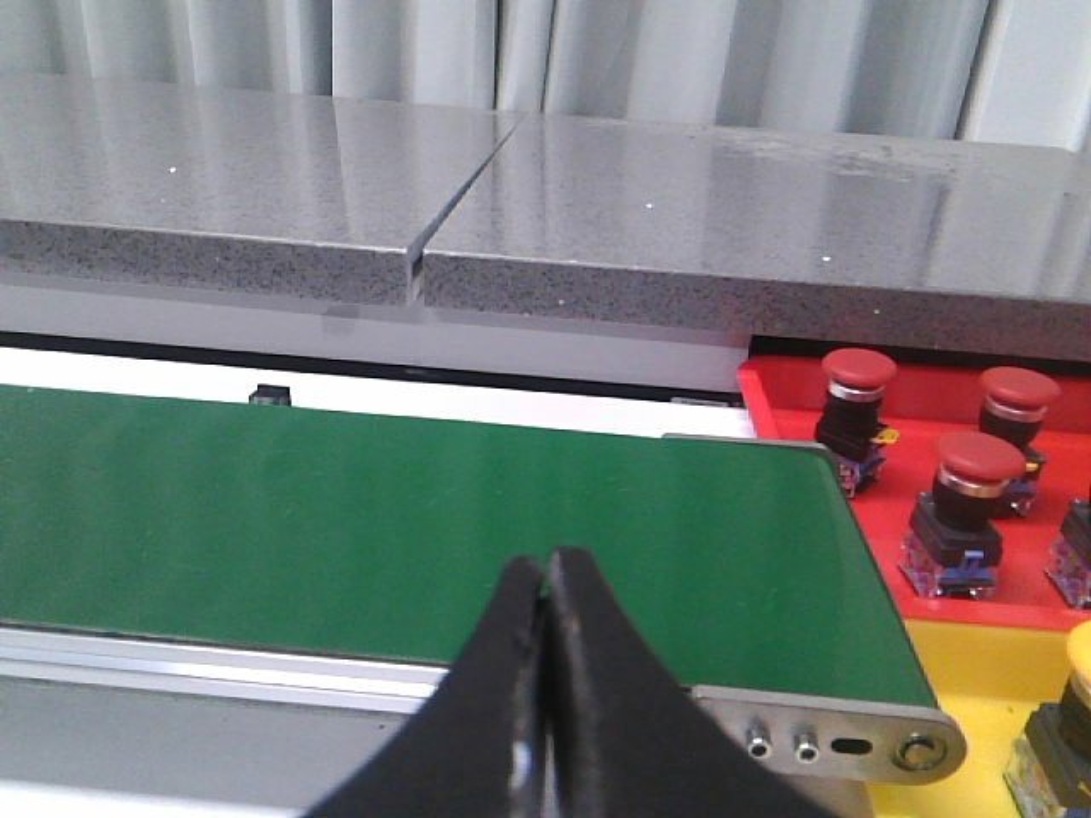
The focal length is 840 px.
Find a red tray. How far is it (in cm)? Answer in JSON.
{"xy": [929, 401], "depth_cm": 55.1}
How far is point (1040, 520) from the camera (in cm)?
46.1
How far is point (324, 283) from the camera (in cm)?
54.4
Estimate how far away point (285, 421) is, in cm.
37.9
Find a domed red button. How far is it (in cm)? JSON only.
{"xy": [854, 367], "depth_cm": 44.5}
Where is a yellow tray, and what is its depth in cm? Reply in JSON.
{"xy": [991, 673], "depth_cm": 34.2}
